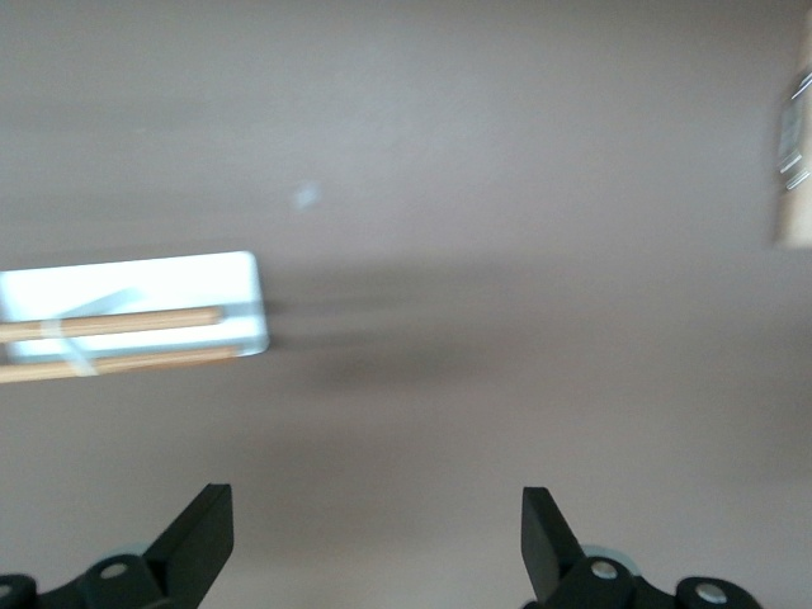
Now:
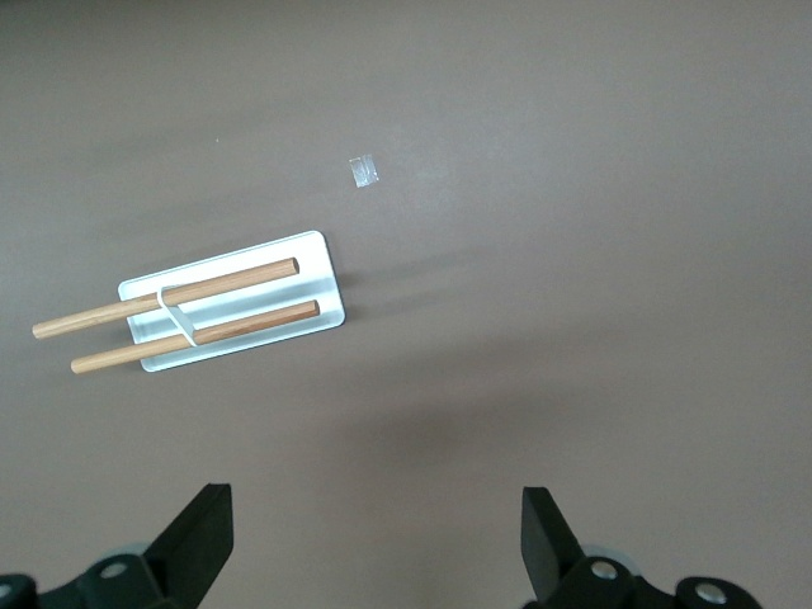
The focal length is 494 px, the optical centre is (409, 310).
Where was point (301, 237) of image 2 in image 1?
[228, 256]
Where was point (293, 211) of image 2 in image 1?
[222, 225]
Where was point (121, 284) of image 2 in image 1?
[5, 275]
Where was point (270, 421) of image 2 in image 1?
[174, 441]
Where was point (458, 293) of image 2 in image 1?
[389, 335]
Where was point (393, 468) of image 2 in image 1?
[301, 496]
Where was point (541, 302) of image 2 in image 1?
[468, 354]
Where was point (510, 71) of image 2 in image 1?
[475, 118]
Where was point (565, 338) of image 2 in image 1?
[486, 390]
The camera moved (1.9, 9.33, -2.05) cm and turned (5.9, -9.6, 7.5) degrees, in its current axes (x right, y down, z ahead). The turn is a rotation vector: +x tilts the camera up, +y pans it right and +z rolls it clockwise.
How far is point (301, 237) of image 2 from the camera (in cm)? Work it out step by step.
Match in image 1: (228, 256)
Lens distortion: small
Without the rotation = (228, 256) rotated by (-5.9, 9.6, -7.5) degrees = (316, 326)
Shift in y = 326 - 237 = 89 px
Pixels from centre = 326 - 310 = 16 px
Depth = (focal length * move down - pixels from centre * move ahead) / shift = (494 * 9.33 - 16 * (-2.05)) / 89 = (4609.02 - (-32.8)) / 89 = 4641.82 / 89 = 52.2 cm
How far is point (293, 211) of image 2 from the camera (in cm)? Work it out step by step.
Match in image 1: (222, 225)
Lens distortion: small
Without the rotation = (222, 225) rotated by (-5.9, 9.6, -7.5) degrees = (307, 298)
Shift in y = 298 - 211 = 87 px
Pixels from centre = 298 - 310 = -12 px
Depth = (focal length * move down - pixels from centre * move ahead) / shift = (494 * 9.33 - (-12) * (-2.05)) / 87 = (4609.02 - 24.6) / 87 = 4584.42 / 87 = 52.7 cm
